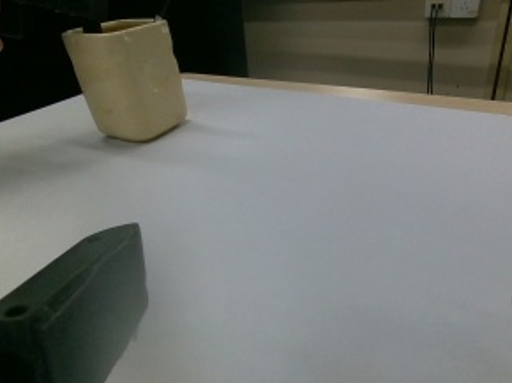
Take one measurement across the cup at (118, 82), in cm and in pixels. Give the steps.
True size ≈ 9.5 cm
Endpoints: (84, 91), (177, 69)
Size in pixels = sqrt((177 - 84)^2 + (91 - 69)^2) = 96 px
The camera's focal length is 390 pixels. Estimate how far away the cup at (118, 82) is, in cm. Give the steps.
Depth = focal length * true size / size in pixels = 390 * 9.5 / 96 = 38.6 cm
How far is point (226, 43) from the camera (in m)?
1.310
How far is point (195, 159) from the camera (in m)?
0.362
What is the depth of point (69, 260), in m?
0.071
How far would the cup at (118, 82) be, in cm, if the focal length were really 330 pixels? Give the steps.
Depth = focal length * true size / size in pixels = 330 * 9.5 / 96 = 32.7 cm
